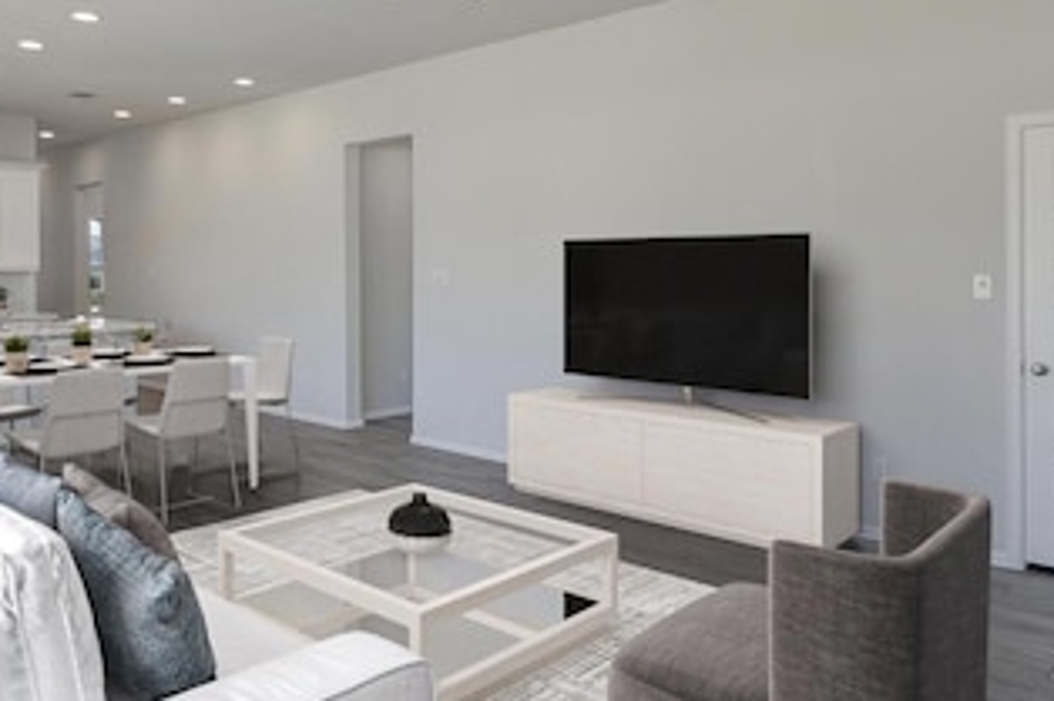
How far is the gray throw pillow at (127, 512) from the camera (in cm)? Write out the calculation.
Edge pixels: (59, 472), (180, 557)
Physical span: about 31.5 cm
Apparent span = sqrt((180 - 59)^2 + (557 - 472)^2) = 148 px
Focal length: about 880 px
Depth = focal length * physical span / apparent span = 880 * 31.5 / 148 = 187.3 cm
